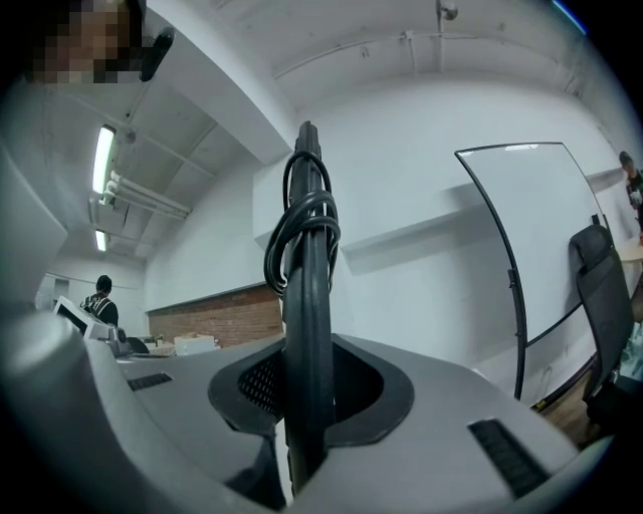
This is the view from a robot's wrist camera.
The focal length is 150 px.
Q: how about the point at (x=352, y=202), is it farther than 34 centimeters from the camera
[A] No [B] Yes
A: B
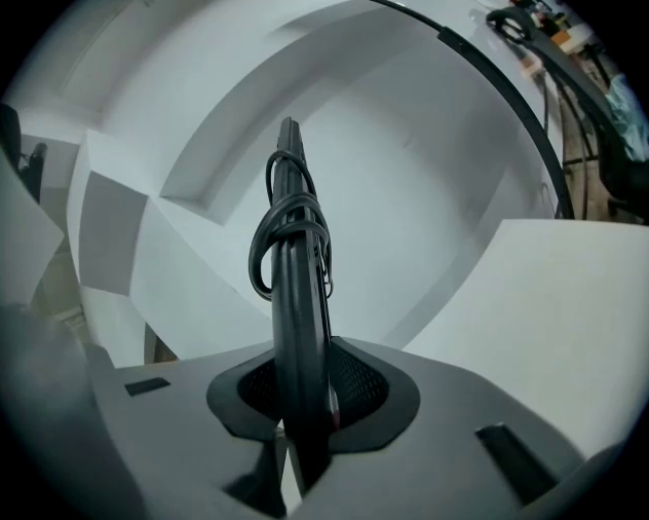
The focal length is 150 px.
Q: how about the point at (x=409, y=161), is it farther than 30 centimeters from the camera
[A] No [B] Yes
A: B
